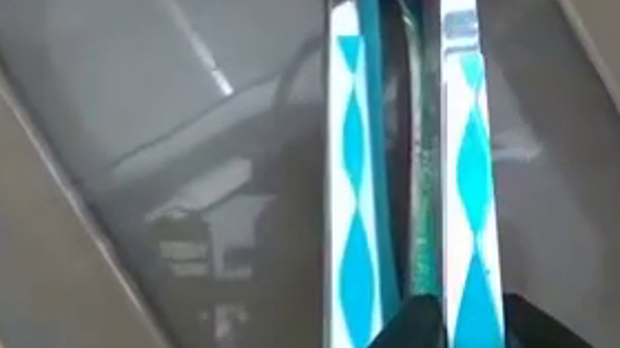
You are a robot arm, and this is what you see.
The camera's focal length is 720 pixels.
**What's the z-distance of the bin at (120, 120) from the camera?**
~17 centimeters

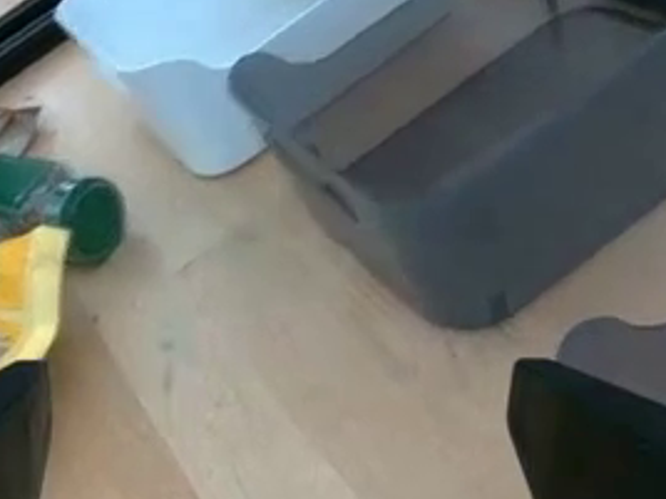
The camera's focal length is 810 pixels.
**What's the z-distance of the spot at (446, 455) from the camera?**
~28 centimeters

